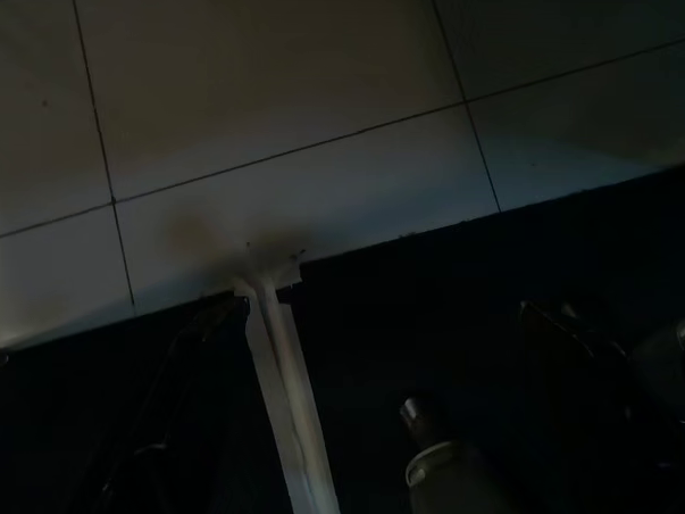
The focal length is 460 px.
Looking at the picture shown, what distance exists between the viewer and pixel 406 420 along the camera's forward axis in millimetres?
623

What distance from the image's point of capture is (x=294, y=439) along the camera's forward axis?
2.113 feet

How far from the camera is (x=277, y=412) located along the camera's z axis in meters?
0.650

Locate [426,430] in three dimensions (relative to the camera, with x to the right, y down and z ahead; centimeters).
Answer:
(10.8, 22.3, 59.3)

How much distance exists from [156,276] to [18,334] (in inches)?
8.92

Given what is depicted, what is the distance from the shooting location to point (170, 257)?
695 millimetres

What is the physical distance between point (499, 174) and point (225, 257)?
415mm

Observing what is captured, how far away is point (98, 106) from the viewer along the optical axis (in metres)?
0.746

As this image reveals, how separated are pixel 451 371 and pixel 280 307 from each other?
255 millimetres

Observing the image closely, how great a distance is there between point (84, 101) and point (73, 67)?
0.065 m

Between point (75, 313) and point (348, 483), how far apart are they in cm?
47.0

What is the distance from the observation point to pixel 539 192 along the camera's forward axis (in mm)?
651

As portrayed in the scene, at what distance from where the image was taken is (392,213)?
669mm

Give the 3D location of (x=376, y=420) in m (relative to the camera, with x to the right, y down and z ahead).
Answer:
(0.047, 0.224, 0.635)

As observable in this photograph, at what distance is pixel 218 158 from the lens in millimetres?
709

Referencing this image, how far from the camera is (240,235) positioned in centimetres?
68.8

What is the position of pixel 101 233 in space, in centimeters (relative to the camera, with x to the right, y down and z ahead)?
(-36.8, -3.6, 71.2)

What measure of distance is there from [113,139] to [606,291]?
2.505 ft
